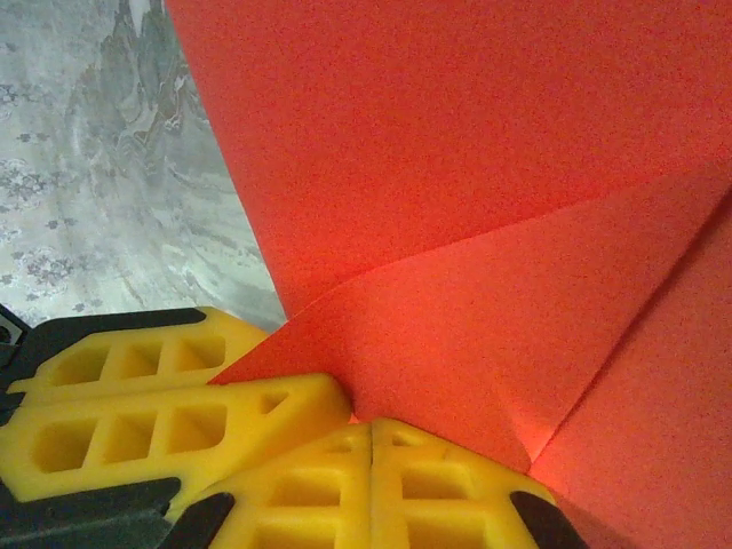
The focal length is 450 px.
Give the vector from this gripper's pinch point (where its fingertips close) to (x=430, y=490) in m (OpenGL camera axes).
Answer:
(0.009, 0.000, 0.021)

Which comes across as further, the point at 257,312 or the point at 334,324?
the point at 257,312

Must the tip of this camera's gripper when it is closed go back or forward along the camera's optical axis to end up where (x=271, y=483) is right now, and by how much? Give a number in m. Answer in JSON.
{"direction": "back", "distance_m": 0.025}

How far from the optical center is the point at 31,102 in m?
0.48

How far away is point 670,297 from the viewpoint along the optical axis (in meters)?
0.04

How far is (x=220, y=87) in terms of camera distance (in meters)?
0.10

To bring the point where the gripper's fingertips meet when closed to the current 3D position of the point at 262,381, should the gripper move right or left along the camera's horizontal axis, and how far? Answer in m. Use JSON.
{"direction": "left", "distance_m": 0.023}

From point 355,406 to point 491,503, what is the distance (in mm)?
41

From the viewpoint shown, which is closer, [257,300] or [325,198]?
[325,198]

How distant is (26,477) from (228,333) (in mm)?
44

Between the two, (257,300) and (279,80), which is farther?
(257,300)

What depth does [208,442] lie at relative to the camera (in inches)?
3.59

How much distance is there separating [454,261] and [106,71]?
20.4 centimetres

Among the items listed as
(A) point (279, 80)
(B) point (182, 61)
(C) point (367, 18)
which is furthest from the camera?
(B) point (182, 61)

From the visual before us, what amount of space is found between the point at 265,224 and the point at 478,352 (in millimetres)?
62

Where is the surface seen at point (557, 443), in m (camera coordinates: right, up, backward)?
(0.026, -0.023, -0.060)

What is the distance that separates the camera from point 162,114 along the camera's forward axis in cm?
15.3

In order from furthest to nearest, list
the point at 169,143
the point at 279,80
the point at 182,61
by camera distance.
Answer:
the point at 169,143, the point at 182,61, the point at 279,80

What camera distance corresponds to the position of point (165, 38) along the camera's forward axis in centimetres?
13.3

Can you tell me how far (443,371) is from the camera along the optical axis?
0.07 meters

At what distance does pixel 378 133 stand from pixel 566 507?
6.2 centimetres

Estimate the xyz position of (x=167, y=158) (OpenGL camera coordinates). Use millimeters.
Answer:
(-73, 43, -162)

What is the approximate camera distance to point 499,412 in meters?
0.07

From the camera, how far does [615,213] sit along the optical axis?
47mm

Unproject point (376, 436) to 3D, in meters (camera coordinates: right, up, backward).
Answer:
(0.002, -0.030, -0.083)

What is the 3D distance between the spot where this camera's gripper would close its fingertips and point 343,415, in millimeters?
8

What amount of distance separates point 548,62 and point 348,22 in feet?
0.12
